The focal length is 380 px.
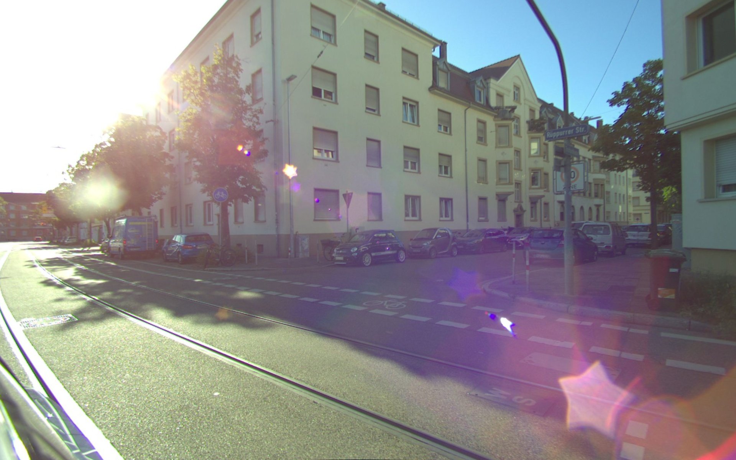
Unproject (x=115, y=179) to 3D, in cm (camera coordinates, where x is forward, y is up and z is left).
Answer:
(2560, 321, 1650)

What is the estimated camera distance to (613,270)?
11.7m

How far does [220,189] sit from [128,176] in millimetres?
14255

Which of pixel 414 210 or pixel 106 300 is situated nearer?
pixel 106 300

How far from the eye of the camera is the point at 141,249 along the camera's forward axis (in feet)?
78.7

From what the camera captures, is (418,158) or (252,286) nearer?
(252,286)

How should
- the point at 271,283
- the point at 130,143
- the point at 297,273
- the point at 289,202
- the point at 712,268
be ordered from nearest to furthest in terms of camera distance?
the point at 712,268
the point at 271,283
the point at 297,273
the point at 289,202
the point at 130,143

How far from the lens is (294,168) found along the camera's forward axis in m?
19.3

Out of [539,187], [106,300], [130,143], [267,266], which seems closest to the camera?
[106,300]

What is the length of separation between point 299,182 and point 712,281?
16274mm

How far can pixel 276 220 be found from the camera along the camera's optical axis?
1918 centimetres

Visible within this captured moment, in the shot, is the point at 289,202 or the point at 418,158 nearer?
the point at 289,202

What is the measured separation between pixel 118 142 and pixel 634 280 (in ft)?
110

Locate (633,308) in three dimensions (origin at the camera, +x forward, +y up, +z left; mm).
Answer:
(6283, -1276, -4462)

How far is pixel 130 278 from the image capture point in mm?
13640

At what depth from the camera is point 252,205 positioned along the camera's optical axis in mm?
21177

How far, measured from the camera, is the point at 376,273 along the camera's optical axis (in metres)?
12.9

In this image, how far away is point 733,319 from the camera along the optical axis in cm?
536

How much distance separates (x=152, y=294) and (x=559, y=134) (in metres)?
10.2

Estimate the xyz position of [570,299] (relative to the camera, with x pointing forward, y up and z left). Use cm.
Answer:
(715, -128, -389)

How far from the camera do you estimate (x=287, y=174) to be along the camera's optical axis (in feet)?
62.2

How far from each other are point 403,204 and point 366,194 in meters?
3.40

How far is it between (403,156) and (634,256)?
13.7 meters
